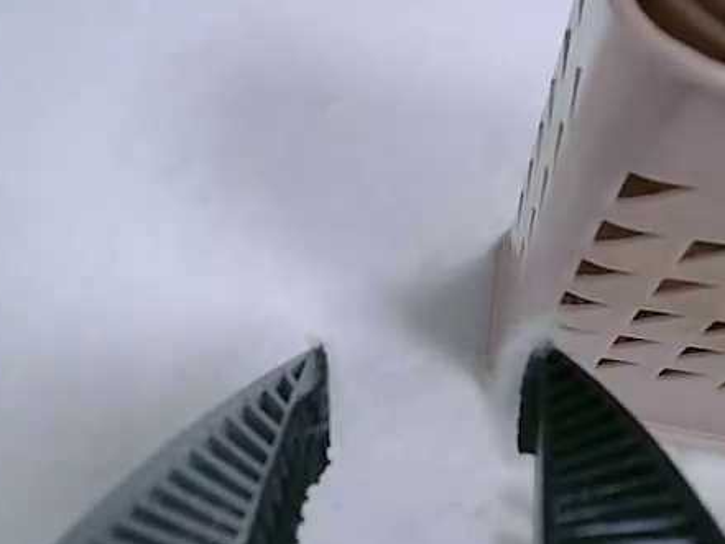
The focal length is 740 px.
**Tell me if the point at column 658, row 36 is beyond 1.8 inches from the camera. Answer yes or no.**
yes

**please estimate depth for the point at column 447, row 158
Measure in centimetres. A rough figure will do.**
28 centimetres

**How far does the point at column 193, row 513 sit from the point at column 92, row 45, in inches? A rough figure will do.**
11 inches

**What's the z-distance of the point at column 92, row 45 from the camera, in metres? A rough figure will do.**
0.31 metres

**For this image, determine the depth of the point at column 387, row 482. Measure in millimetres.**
226 millimetres

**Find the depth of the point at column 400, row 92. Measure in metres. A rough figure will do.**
0.30 metres

